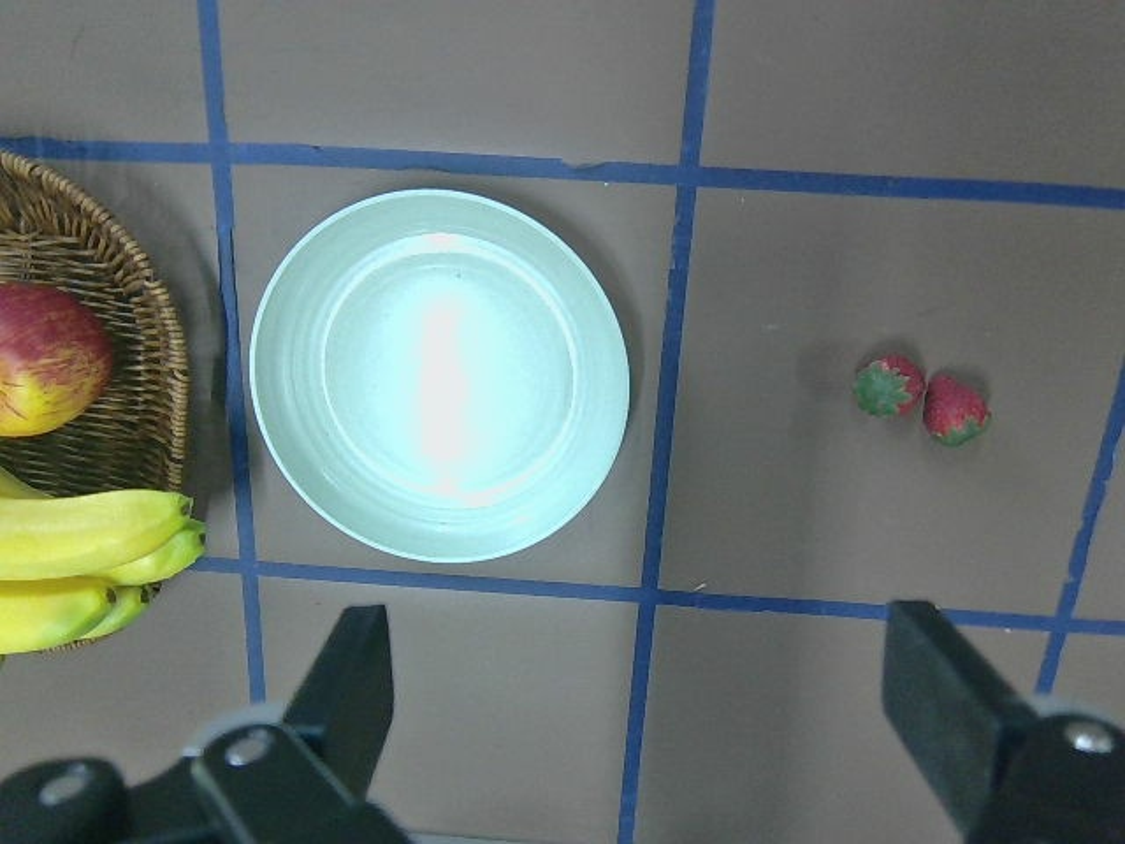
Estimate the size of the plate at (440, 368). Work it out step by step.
Actual size ≈ 19.5 cm
Edges: (250, 376), (628, 376)
Size in the image = 628 − 250 = 378 px
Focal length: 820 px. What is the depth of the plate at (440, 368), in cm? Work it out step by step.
Depth = focal length × actual size / size in the image = 820 × 19.5 / 378 = 42.3 cm
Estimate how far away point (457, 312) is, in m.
0.428
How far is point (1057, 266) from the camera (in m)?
0.414
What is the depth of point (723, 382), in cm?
44.0
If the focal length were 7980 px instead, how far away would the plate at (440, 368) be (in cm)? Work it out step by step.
Depth = focal length × actual size / size in the image = 7980 × 19.5 / 378 = 411.7 cm
